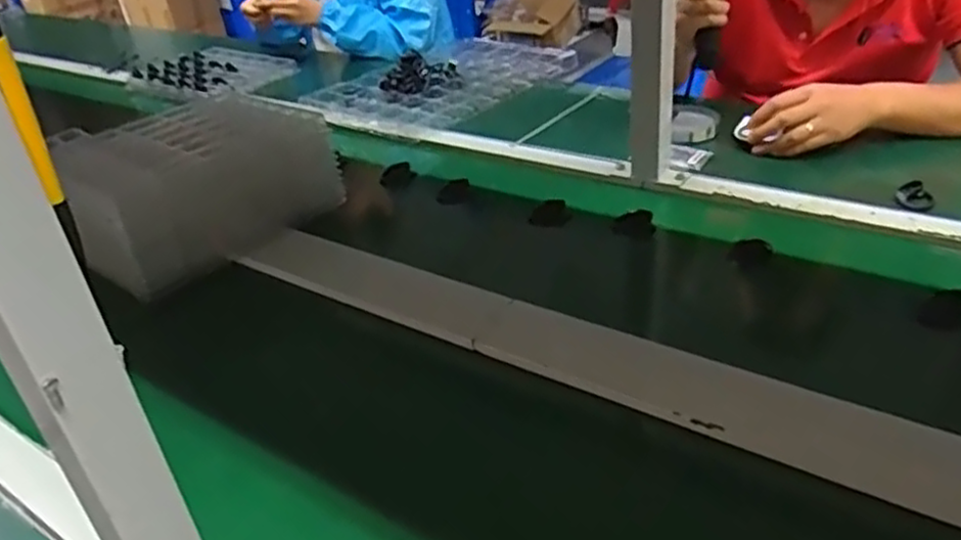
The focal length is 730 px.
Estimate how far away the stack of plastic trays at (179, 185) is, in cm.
94.5
